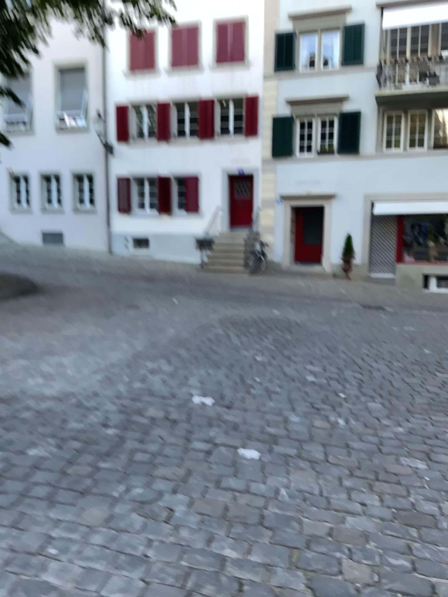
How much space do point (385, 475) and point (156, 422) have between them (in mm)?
1439

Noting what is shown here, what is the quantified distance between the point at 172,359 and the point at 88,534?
2.88 metres

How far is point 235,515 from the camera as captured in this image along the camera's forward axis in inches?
88.7

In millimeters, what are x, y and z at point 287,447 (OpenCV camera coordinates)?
(384, 935, 3008)

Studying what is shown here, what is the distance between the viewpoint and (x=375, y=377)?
4684mm

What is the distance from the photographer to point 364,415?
366 centimetres

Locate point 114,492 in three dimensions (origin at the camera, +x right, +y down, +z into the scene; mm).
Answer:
(-517, 952, 2383)

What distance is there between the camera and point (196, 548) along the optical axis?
2.01 metres

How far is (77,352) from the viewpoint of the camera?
489cm

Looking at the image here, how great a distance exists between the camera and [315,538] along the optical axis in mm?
2129

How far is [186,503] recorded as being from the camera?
7.60 ft

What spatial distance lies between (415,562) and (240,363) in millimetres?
3021

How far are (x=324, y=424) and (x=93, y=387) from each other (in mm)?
1771

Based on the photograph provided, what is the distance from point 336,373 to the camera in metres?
4.78

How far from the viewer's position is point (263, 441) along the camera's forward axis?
309 centimetres

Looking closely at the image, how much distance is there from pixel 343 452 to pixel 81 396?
6.18 ft

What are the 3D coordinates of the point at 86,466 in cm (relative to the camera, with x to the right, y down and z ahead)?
(-72, 91, 262)
